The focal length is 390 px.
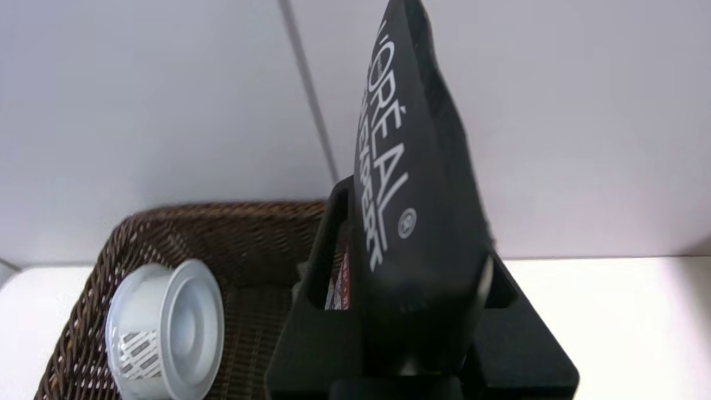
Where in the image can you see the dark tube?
(411, 182)

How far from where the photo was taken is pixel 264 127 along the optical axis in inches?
9.98

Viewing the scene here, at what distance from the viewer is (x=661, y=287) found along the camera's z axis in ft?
1.092

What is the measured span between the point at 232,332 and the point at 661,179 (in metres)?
0.368

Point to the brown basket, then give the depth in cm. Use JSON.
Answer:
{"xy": [160, 236], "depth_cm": 33.0}

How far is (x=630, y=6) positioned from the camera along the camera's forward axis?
0.587ft

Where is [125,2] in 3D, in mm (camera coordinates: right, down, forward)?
(-113, -97, 190)

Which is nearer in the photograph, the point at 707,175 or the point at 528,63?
the point at 528,63

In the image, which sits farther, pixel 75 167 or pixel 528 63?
pixel 75 167

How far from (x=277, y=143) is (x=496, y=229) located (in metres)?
0.200

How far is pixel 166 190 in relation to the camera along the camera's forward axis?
0.315 m

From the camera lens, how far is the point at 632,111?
22.6 cm

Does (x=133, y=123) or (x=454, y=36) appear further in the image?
(x=133, y=123)

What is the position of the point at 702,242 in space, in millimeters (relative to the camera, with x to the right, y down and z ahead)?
(303, 37, 328)

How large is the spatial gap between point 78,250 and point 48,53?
26.6cm

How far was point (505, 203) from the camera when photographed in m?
0.304

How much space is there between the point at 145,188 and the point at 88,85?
0.101 m

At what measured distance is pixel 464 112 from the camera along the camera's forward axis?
9.24 inches

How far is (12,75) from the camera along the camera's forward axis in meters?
0.231
